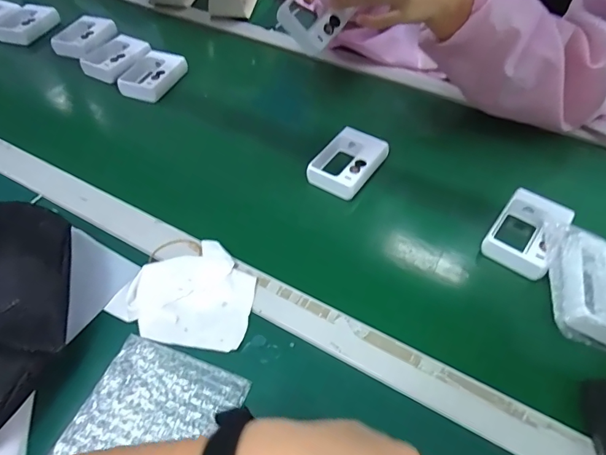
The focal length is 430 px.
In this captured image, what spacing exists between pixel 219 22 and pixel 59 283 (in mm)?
604

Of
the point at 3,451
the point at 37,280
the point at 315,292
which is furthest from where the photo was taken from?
the point at 315,292

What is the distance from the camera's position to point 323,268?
928 millimetres

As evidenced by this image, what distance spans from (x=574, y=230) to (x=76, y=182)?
0.550 meters

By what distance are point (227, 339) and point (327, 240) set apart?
540 mm

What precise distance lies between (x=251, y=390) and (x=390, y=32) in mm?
586

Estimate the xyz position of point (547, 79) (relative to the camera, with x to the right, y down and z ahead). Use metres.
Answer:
(0.296, -0.180, 0.523)

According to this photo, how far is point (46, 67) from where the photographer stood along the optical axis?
82.3 centimetres

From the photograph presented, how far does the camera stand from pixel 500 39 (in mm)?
504

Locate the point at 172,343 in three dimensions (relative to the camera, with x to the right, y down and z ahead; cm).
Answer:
(-12.0, 10.7, 39.9)

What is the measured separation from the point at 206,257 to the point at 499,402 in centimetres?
30.0

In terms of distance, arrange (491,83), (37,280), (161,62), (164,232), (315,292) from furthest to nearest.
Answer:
1. (315,292)
2. (161,62)
3. (491,83)
4. (164,232)
5. (37,280)

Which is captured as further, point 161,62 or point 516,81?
point 161,62

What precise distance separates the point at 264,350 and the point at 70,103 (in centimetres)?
78.9

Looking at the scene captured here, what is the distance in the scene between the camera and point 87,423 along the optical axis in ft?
1.143

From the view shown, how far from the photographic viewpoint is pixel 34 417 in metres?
0.354

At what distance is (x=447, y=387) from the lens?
14.60 inches

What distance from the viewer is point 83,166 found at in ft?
3.333

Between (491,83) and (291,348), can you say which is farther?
(491,83)

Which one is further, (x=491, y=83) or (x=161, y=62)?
(x=161, y=62)

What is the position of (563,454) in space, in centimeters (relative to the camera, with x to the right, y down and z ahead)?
(20.2, 17.6, 33.4)

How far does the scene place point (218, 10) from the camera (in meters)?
0.772

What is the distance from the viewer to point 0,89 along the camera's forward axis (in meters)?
0.773
